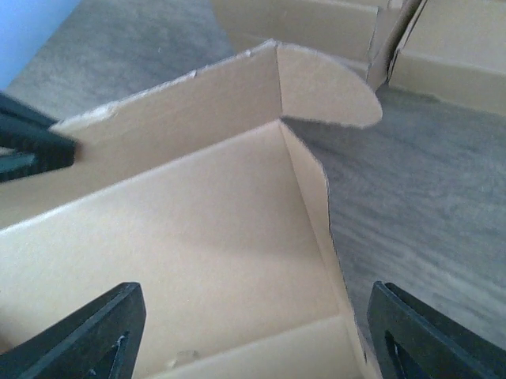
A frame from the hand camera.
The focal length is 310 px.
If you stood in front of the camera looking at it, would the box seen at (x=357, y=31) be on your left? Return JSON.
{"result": "yes"}
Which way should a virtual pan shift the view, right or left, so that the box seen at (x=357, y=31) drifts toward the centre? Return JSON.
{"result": "right"}
